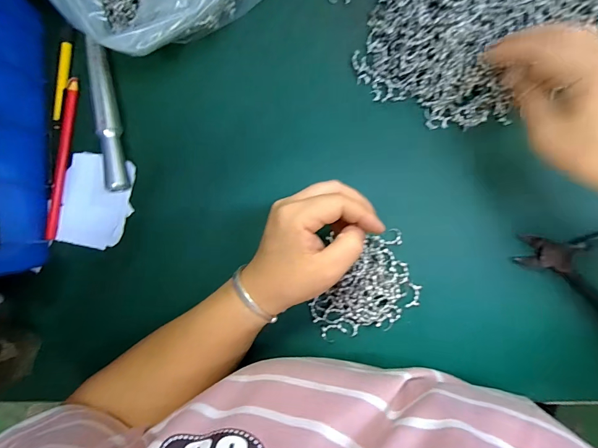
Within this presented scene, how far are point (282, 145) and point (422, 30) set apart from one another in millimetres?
160

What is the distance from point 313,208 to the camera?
0.242 metres

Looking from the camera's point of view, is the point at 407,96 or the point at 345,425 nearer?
the point at 345,425

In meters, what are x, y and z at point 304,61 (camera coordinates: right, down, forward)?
(0.005, -0.164, 0.341)

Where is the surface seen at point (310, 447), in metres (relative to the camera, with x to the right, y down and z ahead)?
(0.005, 0.119, 0.190)

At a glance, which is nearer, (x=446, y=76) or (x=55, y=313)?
(x=446, y=76)

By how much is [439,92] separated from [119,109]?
305 millimetres

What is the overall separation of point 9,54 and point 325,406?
0.390 meters

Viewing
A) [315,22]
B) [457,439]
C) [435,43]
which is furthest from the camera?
[315,22]

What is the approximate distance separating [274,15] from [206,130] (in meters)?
0.133

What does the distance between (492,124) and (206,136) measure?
0.898 feet

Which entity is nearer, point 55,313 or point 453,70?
point 453,70

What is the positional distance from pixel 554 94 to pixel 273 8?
253 millimetres

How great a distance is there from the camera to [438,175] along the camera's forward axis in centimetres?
32.8

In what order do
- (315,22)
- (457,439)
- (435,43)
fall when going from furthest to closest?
(315,22) → (435,43) → (457,439)

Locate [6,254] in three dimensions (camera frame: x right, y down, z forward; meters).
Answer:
(-0.303, 0.031, 0.335)

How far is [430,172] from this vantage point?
1.073 ft

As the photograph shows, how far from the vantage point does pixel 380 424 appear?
215 mm

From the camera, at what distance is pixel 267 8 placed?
334mm

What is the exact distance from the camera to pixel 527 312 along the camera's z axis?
1.065ft

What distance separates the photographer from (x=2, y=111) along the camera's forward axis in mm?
263

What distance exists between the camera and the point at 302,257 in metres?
0.240

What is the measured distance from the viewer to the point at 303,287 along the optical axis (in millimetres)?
244
